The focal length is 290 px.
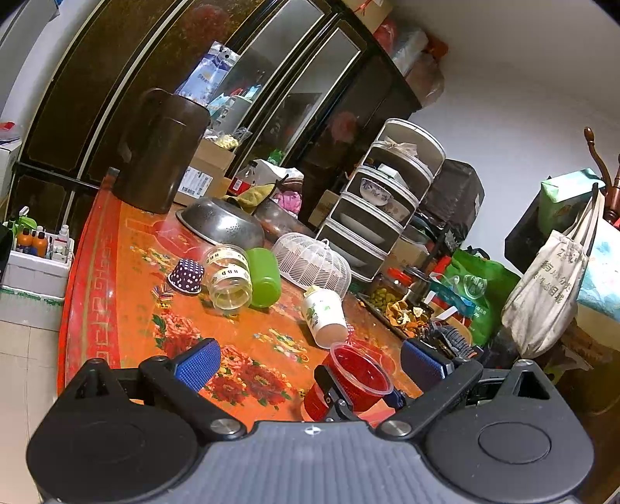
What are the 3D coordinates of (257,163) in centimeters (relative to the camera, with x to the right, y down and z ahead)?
(-17.3, -37.4, 91.2)

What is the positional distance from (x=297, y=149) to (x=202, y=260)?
1.202 m

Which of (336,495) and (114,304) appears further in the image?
(114,304)

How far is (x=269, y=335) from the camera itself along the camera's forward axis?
386mm

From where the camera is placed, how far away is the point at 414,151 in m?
0.742

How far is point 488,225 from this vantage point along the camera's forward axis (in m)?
1.342

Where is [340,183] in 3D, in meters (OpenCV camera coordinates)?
(0.188, -0.535, 1.651)

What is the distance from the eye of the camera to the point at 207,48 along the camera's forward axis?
849mm

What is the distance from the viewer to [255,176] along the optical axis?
931mm

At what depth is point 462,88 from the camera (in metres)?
1.508

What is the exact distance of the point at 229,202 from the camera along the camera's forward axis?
29.33 inches

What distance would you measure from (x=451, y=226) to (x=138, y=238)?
1239 millimetres

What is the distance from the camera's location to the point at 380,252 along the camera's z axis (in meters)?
0.873

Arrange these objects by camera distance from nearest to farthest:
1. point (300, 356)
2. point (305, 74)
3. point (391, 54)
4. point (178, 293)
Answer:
point (178, 293)
point (300, 356)
point (305, 74)
point (391, 54)

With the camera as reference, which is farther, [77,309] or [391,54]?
[391,54]

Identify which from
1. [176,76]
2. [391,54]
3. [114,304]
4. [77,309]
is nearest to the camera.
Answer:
[77,309]

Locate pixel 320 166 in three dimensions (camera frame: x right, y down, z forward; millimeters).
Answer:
(64, -599, 1532)

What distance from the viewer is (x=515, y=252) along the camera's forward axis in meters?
0.863

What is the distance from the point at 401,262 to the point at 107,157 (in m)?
1.320

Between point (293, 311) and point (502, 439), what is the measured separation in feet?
1.550

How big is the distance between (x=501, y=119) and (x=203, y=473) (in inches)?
81.00

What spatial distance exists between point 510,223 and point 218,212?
144.5cm

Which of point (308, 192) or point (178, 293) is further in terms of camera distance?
point (308, 192)
